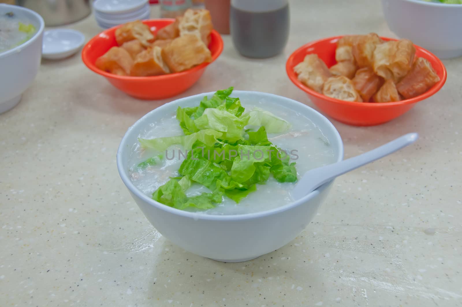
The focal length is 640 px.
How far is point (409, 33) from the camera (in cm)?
83.6
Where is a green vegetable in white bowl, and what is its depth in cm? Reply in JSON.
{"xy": [223, 152], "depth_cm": 51.9}
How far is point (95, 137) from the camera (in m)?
0.74
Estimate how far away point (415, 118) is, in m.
0.74
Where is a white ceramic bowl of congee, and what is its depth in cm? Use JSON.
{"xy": [227, 227], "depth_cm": 46.4}
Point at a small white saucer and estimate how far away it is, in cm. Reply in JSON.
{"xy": [61, 43], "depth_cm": 95.4}
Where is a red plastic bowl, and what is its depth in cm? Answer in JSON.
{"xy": [357, 108], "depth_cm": 68.8}
